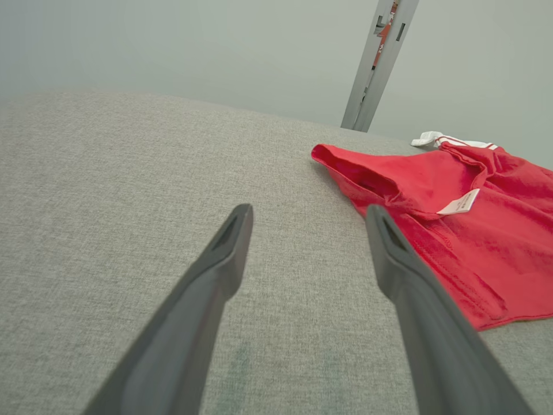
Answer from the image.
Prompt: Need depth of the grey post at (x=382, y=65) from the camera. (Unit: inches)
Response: 23.8

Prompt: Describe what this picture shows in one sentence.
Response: A two-fingered gripper is above a grey fabric-like surface with a red cloth item bearing a white label on the right, and a metal post stands against a pale wall behind.

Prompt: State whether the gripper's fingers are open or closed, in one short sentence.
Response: The gripper's fingers are open.

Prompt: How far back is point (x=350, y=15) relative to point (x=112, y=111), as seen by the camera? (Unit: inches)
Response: 8.6

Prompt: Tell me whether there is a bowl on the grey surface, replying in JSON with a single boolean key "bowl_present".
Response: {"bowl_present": false}

